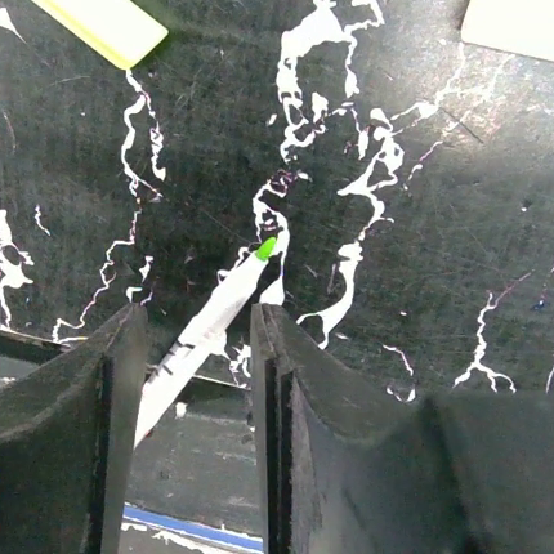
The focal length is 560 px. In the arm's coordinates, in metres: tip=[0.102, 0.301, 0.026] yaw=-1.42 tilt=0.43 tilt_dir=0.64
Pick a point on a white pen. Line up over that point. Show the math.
White pen: pixel (202, 335)
Where the gripper would land: (208, 289)
Error right in the image ~ -0.002 m
Error up in the image ~ -0.015 m
Image right, in the arm's axes = (cos(yaw), sin(yaw)) = (cos(-1.42), sin(-1.42)) = (0.150, -0.989)
Image up, in the arm's axes = (-sin(yaw), cos(yaw)) = (0.989, 0.150)
Move = error right * image right + error up * image up = -0.002 * (0.150, -0.989) + (-0.015) * (0.989, 0.150) = (-0.015, 0.000) m
Target = tip + move = (0.102, 0.301) + (-0.015, 0.000) = (0.087, 0.301) m
Length of the move = sqrt((-0.015)**2 + 0.000**2) = 0.015 m
Lined up before the move (within 0.02 m)? 0.015 < 0.02, so yes
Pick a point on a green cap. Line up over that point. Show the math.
Green cap: pixel (263, 251)
Where the gripper would land: (208, 289)
Error right in the image ~ 0.015 m
Error up in the image ~ 0.015 m
Image right, in the arm's axes = (cos(yaw), sin(yaw)) = (cos(-1.42), sin(-1.42)) = (0.150, -0.989)
Image up, in the arm's axes = (-sin(yaw), cos(yaw)) = (0.989, 0.150)
Move = error right * image right + error up * image up = 0.015 * (0.150, -0.989) + 0.015 * (0.989, 0.150) = (0.017, -0.013) m
Target = tip + move = (0.102, 0.301) + (0.017, -0.013) = (0.119, 0.288) m
Length of the move = sqrt(0.017**2 + (-0.013)**2) = 0.021 m
Lined up before the move (within 0.02 m)? 0.021 >= 0.02, so no
